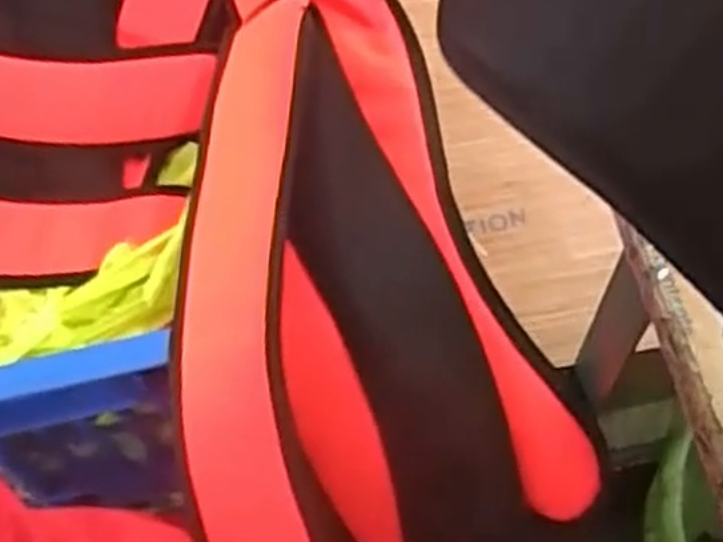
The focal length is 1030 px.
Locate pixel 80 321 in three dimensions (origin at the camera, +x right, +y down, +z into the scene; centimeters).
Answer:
(-19.4, 3.6, 73.3)

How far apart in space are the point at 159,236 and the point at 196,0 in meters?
0.189

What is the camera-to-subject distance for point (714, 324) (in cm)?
33.9

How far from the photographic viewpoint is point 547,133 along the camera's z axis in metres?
0.308

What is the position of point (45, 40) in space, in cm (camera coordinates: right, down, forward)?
(-23.5, -17.2, 80.1)

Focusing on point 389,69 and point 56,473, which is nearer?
point 389,69

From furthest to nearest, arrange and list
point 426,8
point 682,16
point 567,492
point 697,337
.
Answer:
point 426,8 → point 567,492 → point 697,337 → point 682,16

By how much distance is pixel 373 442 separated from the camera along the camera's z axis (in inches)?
23.37

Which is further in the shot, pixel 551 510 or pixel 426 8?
pixel 426 8

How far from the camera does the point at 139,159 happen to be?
813 mm

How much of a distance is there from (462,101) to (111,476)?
383 millimetres

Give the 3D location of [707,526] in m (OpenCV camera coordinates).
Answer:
(0.322, 0.238, 0.930)

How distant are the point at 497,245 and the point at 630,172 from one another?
0.371 metres

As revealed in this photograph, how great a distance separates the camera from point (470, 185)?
669 mm

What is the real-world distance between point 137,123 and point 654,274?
53.7 centimetres

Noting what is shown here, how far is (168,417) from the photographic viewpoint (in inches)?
29.62

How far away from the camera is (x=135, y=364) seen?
63.8cm

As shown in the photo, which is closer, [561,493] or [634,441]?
[561,493]

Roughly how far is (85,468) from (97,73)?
295 millimetres

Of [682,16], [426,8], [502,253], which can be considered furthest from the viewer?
[426,8]

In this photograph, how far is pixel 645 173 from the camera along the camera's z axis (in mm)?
267

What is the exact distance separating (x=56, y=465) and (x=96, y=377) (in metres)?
0.159

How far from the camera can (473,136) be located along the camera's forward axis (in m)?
0.682
